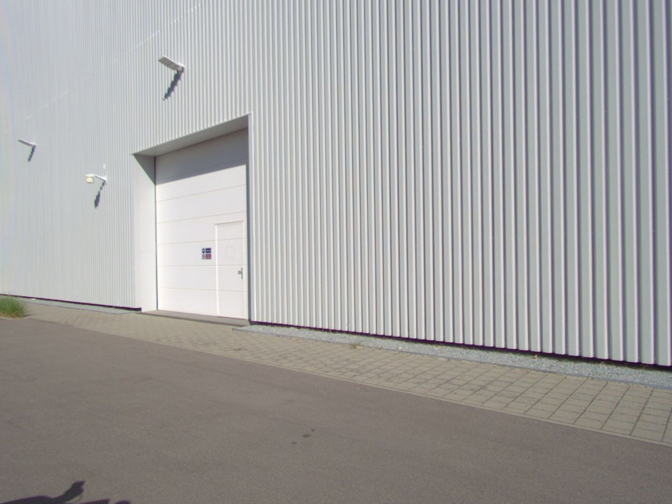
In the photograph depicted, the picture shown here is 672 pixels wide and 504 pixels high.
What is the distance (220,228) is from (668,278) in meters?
8.88

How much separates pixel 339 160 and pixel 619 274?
4.51m

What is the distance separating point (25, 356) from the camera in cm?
729

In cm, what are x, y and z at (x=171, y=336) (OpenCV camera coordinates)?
(-315, 156, 871)

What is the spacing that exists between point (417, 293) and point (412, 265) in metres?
0.42

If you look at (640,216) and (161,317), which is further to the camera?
(161,317)

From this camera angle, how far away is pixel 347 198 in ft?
26.3

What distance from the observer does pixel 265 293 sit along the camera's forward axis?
9.29 meters

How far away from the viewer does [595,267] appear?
5.69m

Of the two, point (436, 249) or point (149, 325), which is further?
point (149, 325)

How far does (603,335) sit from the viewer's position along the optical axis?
5621mm

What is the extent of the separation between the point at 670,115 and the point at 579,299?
217 centimetres

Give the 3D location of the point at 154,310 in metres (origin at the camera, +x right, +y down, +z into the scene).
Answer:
(-5.24, 1.63, 13.15)

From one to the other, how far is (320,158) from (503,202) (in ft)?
11.2

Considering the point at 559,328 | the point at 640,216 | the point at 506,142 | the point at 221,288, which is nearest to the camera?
the point at 640,216

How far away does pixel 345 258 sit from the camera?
803cm

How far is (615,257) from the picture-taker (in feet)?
18.3

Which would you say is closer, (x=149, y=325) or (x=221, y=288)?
(x=149, y=325)

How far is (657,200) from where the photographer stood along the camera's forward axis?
17.3 ft

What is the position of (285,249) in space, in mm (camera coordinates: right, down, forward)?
(-980, -45, 8951)

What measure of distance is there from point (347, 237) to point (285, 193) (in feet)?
5.76

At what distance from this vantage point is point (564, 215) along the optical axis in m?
5.86

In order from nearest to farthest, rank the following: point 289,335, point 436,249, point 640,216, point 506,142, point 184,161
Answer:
point 640,216 → point 506,142 → point 436,249 → point 289,335 → point 184,161
